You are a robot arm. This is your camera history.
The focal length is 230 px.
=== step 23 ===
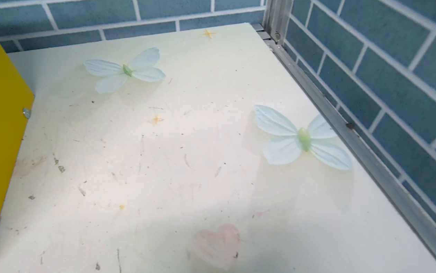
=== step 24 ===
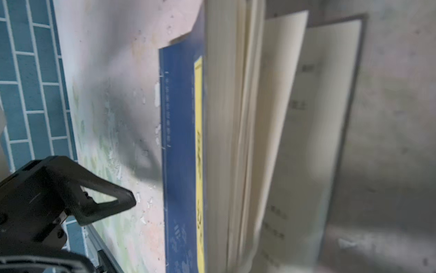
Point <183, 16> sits 16 centimeters from the camera.
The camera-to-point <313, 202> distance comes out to 10 centimeters.
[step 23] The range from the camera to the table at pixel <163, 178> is 21 centimeters.
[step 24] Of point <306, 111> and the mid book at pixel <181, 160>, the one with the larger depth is the mid book at pixel <181, 160>.
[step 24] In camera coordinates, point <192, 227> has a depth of 14 centimeters.
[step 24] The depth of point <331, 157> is 9 centimeters.
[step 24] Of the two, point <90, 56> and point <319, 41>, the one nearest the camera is point <319, 41>.
